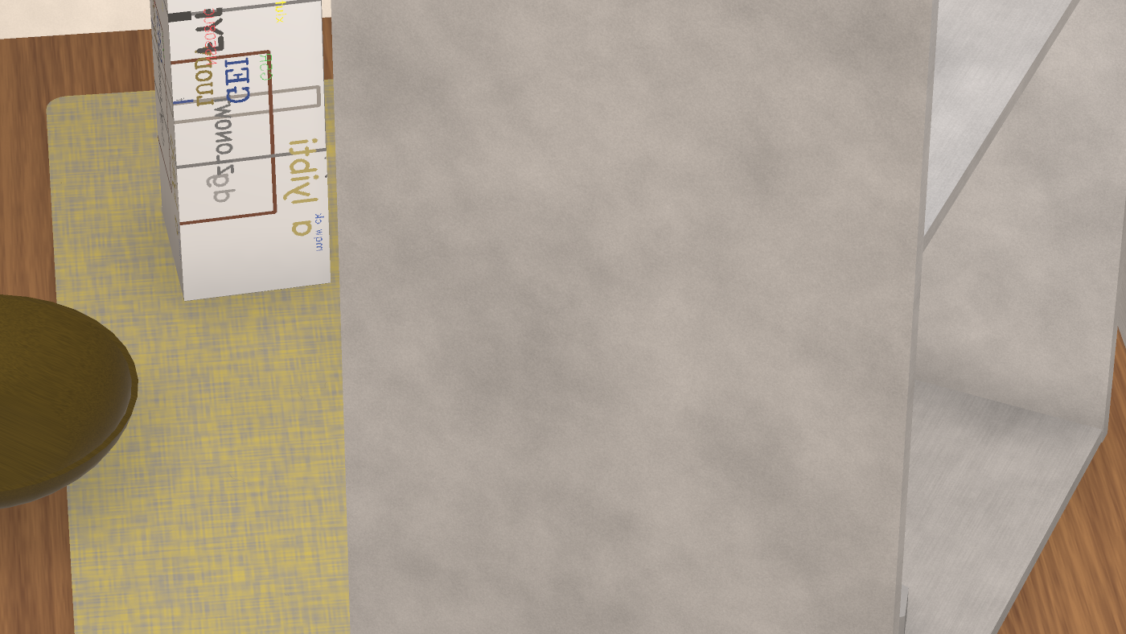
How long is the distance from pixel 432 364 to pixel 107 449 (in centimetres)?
26.1

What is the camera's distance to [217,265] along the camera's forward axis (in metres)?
2.233

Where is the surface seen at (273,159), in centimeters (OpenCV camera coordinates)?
(-13.4, -7.3, 220.3)

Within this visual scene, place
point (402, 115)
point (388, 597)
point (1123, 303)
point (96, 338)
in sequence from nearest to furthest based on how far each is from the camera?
point (402, 115) → point (388, 597) → point (96, 338) → point (1123, 303)

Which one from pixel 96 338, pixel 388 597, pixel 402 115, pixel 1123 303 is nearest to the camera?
pixel 402 115

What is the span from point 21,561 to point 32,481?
40 mm

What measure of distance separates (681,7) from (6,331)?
55.2 centimetres

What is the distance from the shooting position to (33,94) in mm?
2380

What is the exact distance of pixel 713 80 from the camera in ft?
5.756

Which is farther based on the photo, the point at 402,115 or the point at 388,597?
the point at 388,597

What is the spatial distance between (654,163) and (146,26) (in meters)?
0.840

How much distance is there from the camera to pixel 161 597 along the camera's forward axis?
2.075 m

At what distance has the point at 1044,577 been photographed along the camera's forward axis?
2092 millimetres

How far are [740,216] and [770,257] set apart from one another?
0.020m

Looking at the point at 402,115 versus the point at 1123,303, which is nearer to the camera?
the point at 402,115

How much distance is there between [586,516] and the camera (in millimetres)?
1909

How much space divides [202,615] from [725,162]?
0.409 m

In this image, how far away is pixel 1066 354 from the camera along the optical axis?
2.141 meters

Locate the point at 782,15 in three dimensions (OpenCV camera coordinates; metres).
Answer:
(0.080, -0.109, 1.724)

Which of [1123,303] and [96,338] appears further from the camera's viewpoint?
[1123,303]

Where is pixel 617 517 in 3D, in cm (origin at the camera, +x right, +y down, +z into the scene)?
(2.2, 8.0, 190.3)

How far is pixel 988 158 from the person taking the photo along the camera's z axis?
6.876 feet

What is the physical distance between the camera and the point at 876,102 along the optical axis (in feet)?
5.675
